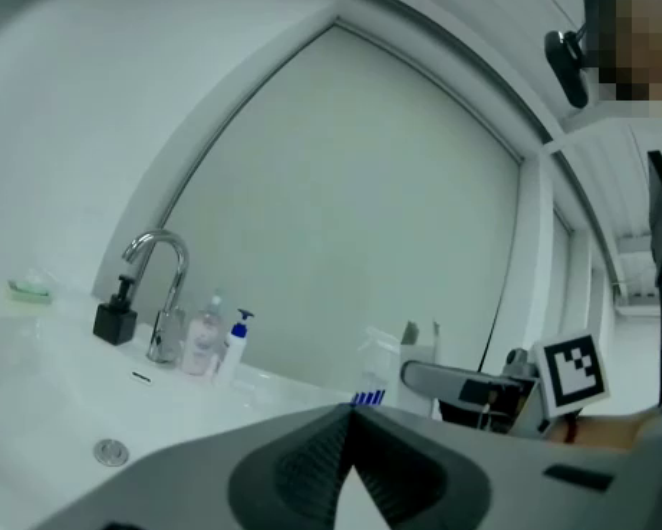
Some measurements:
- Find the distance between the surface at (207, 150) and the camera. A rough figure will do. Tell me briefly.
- 71 cm, roughly.
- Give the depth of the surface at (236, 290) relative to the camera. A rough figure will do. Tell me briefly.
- I'd estimate 67 cm.
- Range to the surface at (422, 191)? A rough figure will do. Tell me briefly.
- The surface at (422, 191) sits about 92 cm away.
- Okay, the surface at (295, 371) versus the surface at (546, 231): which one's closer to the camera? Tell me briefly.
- It's the surface at (295, 371).
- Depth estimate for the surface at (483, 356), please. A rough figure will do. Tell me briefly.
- The camera is 90 cm from the surface at (483, 356).
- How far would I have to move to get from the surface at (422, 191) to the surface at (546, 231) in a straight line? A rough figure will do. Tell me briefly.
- That's roughly 87 cm.
